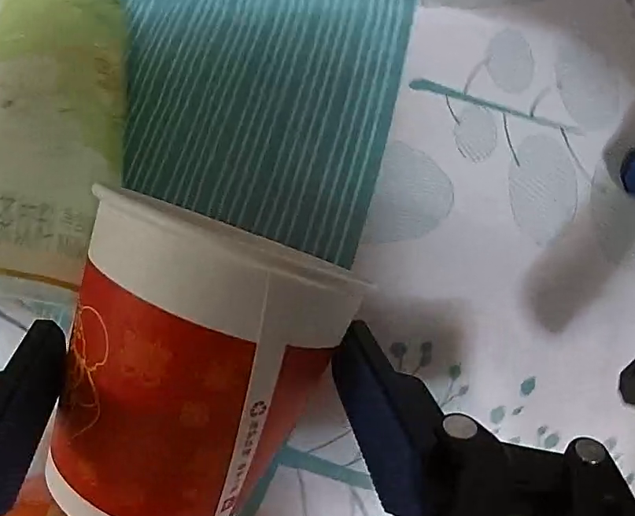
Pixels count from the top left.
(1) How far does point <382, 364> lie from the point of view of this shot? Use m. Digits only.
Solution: 0.103
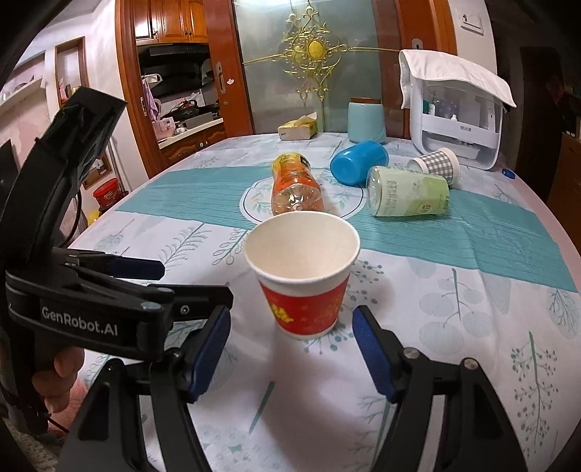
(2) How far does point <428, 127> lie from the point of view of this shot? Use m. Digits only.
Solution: 0.398
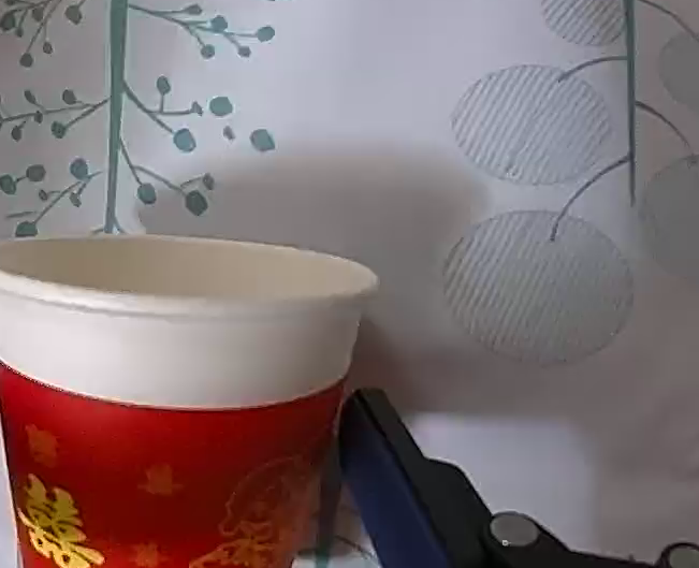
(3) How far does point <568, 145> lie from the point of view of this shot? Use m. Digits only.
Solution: 0.141
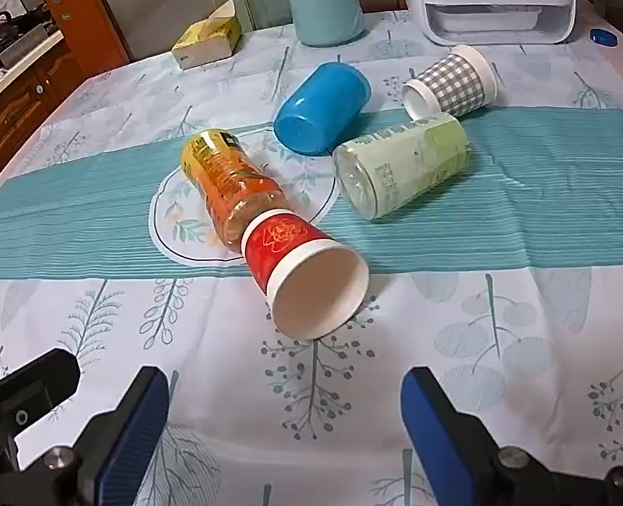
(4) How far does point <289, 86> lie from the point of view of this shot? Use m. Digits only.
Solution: 0.544
